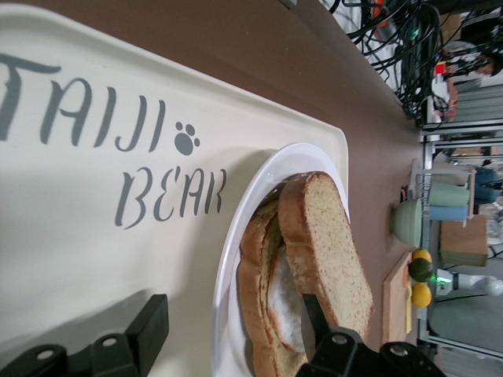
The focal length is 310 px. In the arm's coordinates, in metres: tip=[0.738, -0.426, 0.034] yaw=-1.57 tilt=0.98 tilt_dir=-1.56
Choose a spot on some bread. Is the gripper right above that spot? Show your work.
Bread: pixel (324, 259)
Where the gripper would land: (189, 293)
Error right in the image ~ 0.065 m
Error up in the image ~ 0.013 m
Image right, in the arm's axes = (cos(yaw), sin(yaw)) = (cos(-1.57), sin(-1.57)) = (0.001, -1.000)
Image up, in the arm's axes = (-sin(yaw), cos(yaw)) = (1.000, 0.001)
Move = error right * image right + error up * image up = 0.065 * (0.001, -1.000) + 0.013 * (1.000, 0.001) = (0.013, -0.065) m
Target = tip + move = (0.738, -0.426) + (0.013, -0.065) = (0.751, -0.491) m
Distance to move = sqrt(0.013**2 + (-0.065)**2) = 0.066 m
Lined up (within 0.02 m)? 0.066 >= 0.02, so no
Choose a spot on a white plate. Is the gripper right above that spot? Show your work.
White plate: pixel (299, 157)
Where the gripper would land: (189, 293)
Error right in the image ~ 0.097 m
Error up in the image ~ 0.082 m
Image right, in the arm's axes = (cos(yaw), sin(yaw)) = (cos(-1.57), sin(-1.57)) = (0.001, -1.000)
Image up, in the arm's axes = (-sin(yaw), cos(yaw)) = (1.000, 0.001)
Move = error right * image right + error up * image up = 0.097 * (0.001, -1.000) + 0.082 * (1.000, 0.001) = (0.082, -0.097) m
Target = tip + move = (0.738, -0.426) + (0.082, -0.097) = (0.820, -0.523) m
Distance to move = sqrt(0.082**2 + (-0.097)**2) = 0.127 m
Lined up (within 0.02 m)? 0.127 >= 0.02, so no
